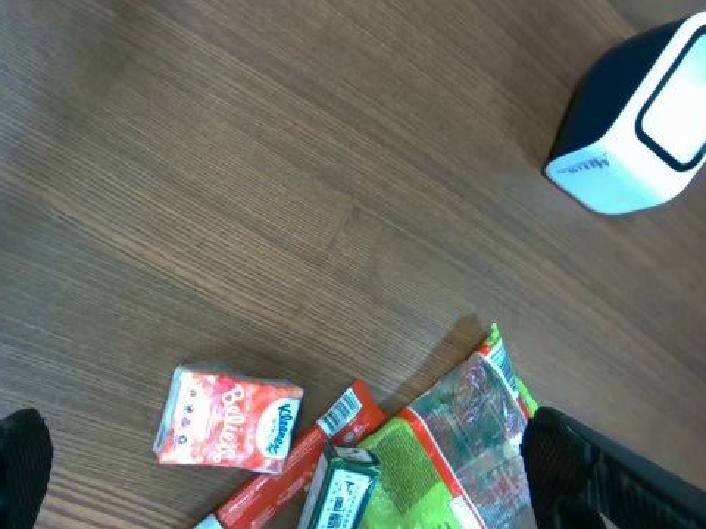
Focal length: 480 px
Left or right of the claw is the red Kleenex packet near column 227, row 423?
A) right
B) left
B)
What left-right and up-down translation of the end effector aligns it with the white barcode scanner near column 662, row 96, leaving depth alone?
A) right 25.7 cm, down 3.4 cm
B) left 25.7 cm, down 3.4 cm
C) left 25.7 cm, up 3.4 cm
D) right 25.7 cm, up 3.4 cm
D)
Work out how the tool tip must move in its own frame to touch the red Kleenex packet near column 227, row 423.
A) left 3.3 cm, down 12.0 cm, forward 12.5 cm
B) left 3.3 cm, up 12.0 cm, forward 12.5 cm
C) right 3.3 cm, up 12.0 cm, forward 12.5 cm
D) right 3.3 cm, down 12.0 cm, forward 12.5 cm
A)
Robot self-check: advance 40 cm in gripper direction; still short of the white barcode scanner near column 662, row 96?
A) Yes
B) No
B)
